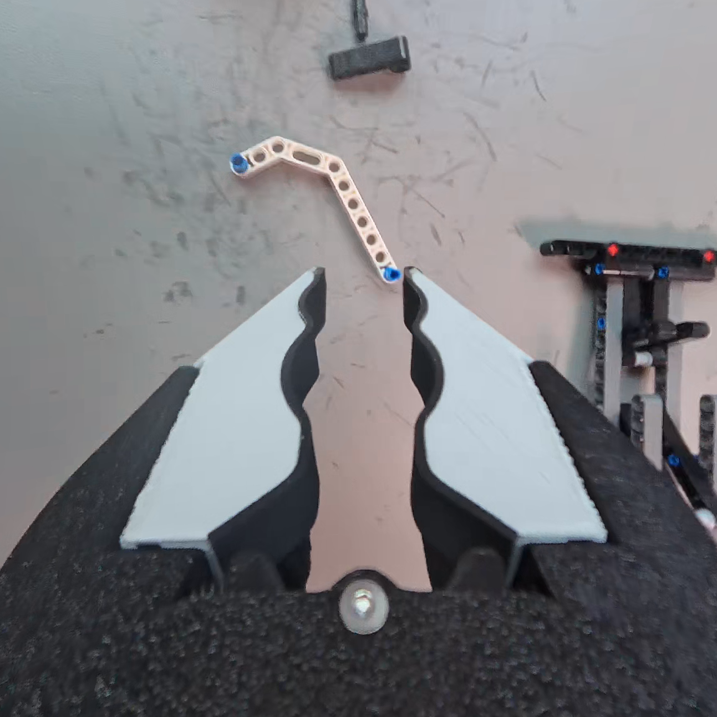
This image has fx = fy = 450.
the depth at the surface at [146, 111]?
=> I'd estimate 16.2 cm.
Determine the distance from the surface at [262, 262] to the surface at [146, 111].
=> ~7.0 cm
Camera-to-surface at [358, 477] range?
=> 20.8 cm, roughly.
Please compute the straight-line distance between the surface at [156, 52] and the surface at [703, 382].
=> Close to 28.8 cm.
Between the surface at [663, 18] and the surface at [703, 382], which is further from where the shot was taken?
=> The surface at [703, 382] lies farther out.
